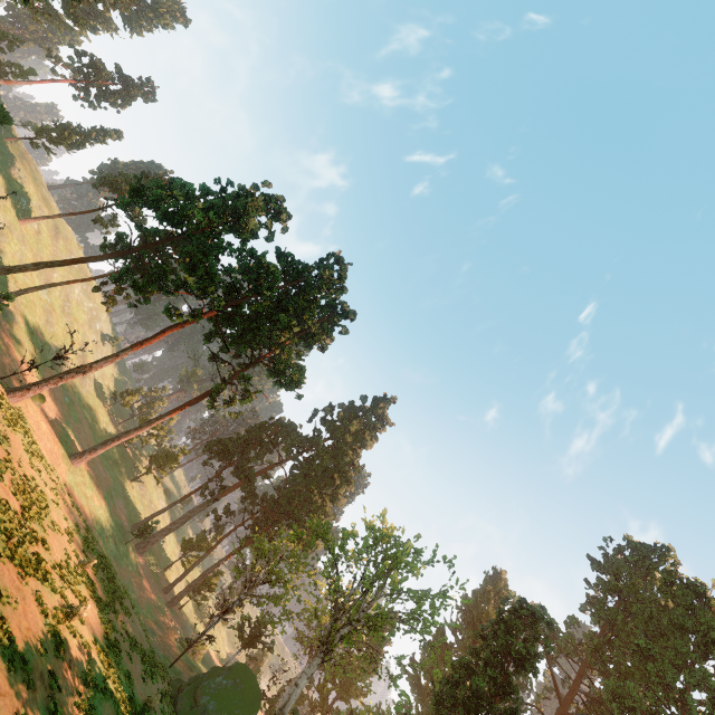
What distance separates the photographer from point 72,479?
32.1m

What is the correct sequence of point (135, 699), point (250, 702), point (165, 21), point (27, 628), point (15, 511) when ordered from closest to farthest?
point (27, 628) → point (15, 511) → point (135, 699) → point (250, 702) → point (165, 21)

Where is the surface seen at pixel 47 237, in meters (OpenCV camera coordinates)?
(-52.30, -20.26, 60.31)

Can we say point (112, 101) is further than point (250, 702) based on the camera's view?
Yes

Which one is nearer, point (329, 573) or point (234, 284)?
point (329, 573)

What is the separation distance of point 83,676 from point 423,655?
185ft

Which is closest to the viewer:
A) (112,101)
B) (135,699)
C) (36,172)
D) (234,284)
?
(135,699)

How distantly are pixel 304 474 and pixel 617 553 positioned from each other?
2094 inches

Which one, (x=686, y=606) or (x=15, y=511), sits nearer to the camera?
(x=15, y=511)

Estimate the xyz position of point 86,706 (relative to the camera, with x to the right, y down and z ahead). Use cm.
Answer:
(-999, 1287, 1318)

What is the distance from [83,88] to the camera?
59.8 meters

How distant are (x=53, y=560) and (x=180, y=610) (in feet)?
121

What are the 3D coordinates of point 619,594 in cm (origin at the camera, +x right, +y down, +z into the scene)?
(3653, 3310, 4984)

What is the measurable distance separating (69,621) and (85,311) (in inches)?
2614

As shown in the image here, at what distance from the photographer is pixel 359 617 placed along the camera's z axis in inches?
1361

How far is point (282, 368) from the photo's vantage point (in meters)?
40.2

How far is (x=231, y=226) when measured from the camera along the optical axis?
131ft

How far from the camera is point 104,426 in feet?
176

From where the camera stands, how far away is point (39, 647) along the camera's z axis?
12.3 m

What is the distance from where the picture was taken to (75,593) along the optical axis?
17.6m

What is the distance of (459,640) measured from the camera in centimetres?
5441

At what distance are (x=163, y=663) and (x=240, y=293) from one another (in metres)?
34.2

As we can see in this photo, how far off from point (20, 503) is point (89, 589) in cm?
648
